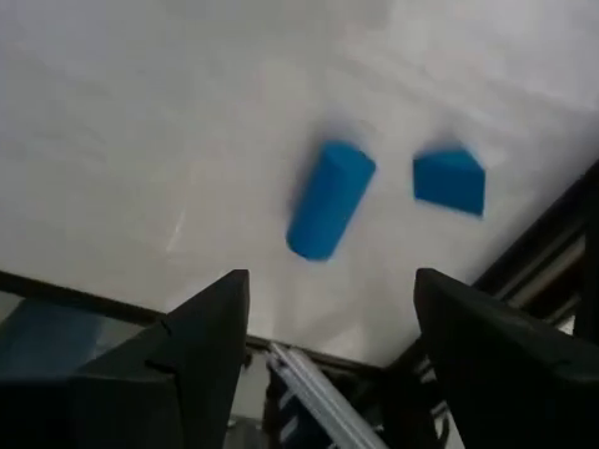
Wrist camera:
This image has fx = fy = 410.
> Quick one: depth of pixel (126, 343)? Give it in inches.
2.6
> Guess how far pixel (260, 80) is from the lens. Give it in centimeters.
19.5
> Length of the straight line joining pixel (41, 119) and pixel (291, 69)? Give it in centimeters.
12.8
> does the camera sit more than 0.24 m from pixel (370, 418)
Yep
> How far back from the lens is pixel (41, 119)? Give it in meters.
0.204
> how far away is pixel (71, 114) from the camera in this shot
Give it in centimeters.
20.3
